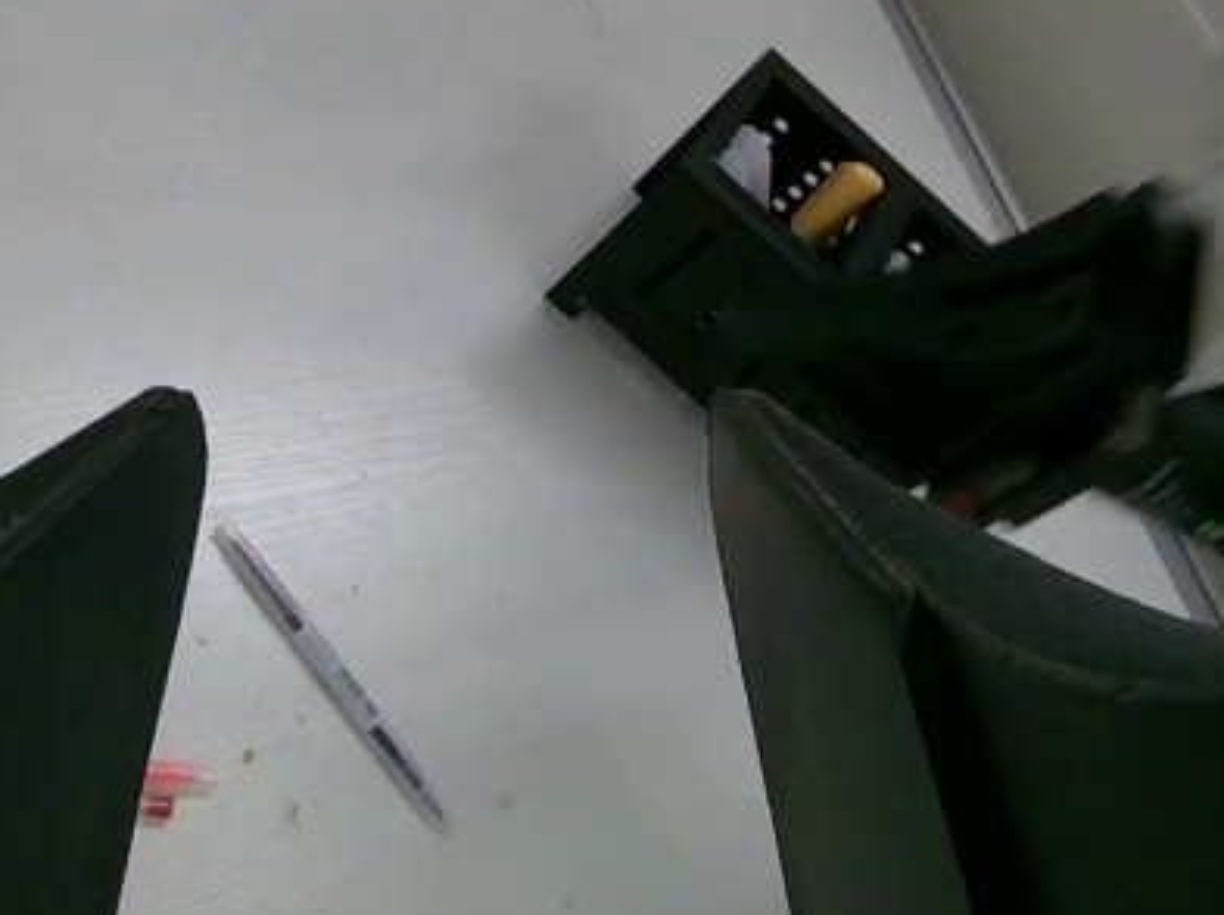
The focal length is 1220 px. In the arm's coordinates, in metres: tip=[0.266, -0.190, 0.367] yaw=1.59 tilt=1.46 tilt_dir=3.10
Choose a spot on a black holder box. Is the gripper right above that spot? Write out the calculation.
Black holder box: pixel (702, 253)
Spot straight below the gripper: (57, 810)
Error right in the picture ≈ 0.222 m
Error up in the picture ≈ 0.229 m
Picture right, in the arm's axes = (cos(yaw), sin(yaw)) = (cos(1.59), sin(1.59)) = (-0.019, 1.000)
Picture up, in the arm's axes = (-sin(yaw), cos(yaw)) = (-1.000, -0.019)
Move = error right * picture right + error up * picture up = 0.222 * (-0.019, 1.000) + 0.229 * (-1.000, -0.019) = (-0.233, 0.218) m
Target = tip + move = (0.266, -0.190) + (-0.233, 0.218) = (0.033, 0.028) m
Distance to move = sqrt((-0.233)^2 + 0.218^2) = 0.319 m
Lined up (within 0.02 m)? 0.319 >= 0.02, so no
